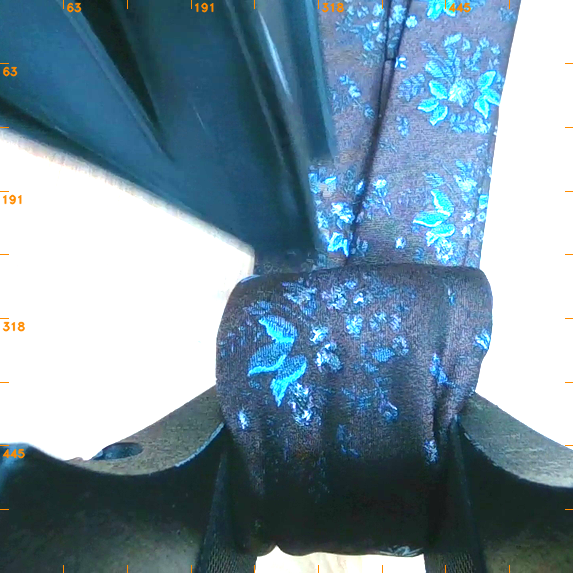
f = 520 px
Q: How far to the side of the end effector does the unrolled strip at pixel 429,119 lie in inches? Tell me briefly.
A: Best guess: 0.9 in right.
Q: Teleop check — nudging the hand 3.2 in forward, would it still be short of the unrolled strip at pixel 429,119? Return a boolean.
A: false
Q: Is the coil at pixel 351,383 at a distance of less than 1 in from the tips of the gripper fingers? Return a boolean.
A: false
